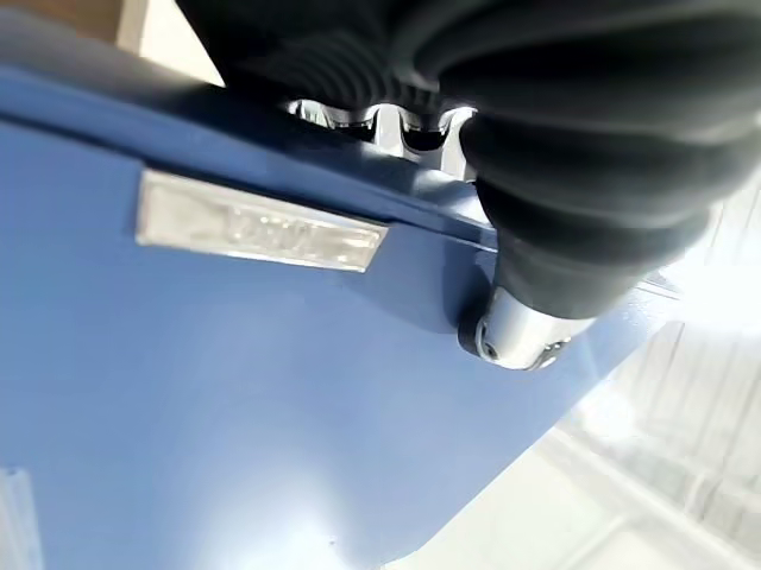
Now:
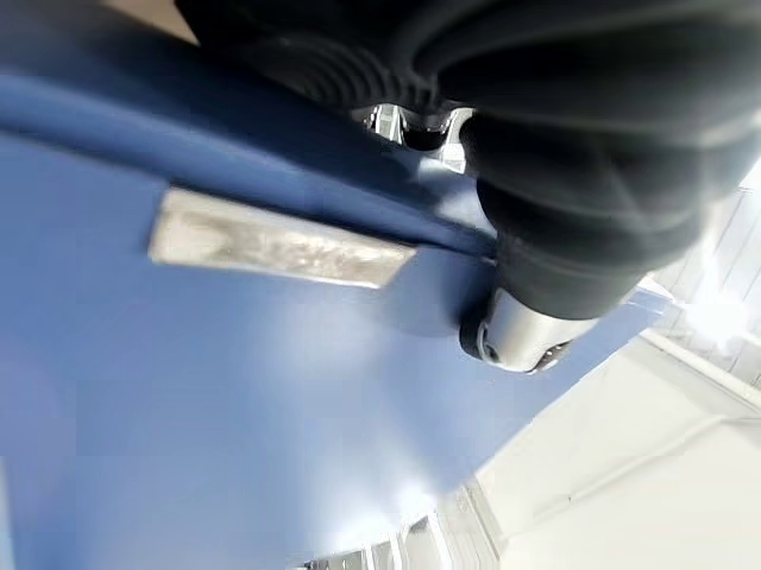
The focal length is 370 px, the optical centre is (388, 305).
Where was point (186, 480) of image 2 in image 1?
out of view
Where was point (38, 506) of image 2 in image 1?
out of view
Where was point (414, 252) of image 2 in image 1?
moved
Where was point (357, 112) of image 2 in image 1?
on the gripper
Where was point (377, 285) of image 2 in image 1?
moved
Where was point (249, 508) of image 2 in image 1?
out of view
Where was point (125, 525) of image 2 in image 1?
out of view
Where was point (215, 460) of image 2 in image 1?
out of view
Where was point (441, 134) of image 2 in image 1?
on the gripper
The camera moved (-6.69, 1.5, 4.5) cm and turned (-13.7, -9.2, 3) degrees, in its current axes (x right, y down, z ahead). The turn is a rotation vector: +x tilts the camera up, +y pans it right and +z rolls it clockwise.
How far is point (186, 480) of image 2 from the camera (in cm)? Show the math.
Match in image 1: out of view, so can't triangulate
Depth by eye ≈ 11.8 cm
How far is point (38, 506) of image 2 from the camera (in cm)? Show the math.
Match in image 1: out of view, so can't triangulate
Depth by eye ≈ 9.8 cm
